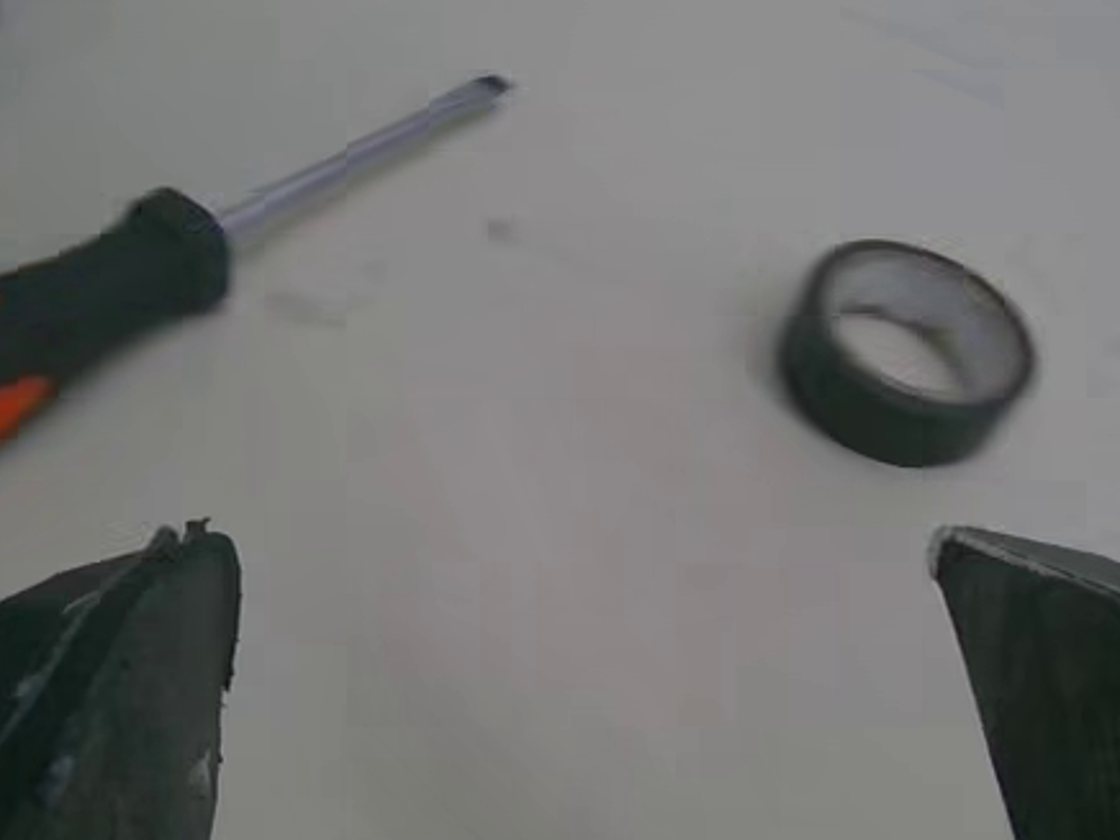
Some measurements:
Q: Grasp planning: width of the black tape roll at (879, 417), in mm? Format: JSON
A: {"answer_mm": 49}
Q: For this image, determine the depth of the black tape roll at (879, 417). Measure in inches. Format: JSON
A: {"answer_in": 8}
